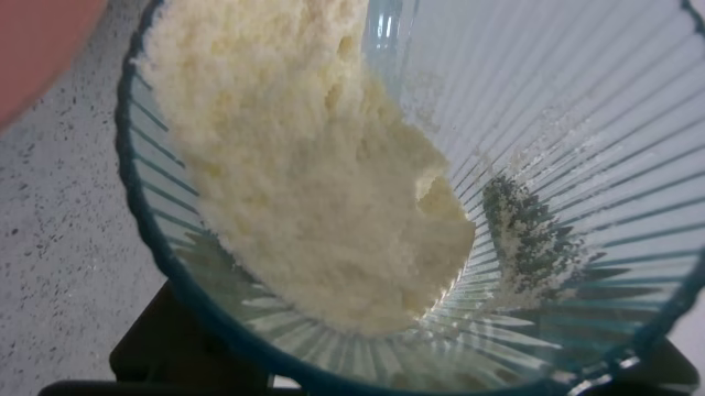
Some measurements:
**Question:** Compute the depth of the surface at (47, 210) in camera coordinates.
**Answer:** The camera is 18.3 centimeters from the surface at (47, 210).

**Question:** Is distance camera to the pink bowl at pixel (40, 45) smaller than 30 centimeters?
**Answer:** Yes

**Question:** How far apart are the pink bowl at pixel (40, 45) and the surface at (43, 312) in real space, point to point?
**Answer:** The distance is about 14.6 centimeters.

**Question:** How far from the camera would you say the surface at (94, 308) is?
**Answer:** 25.4 centimeters or so.

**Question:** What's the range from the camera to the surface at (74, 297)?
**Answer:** It's 22.7 centimeters away.

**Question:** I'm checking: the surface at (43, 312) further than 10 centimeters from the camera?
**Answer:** Yes

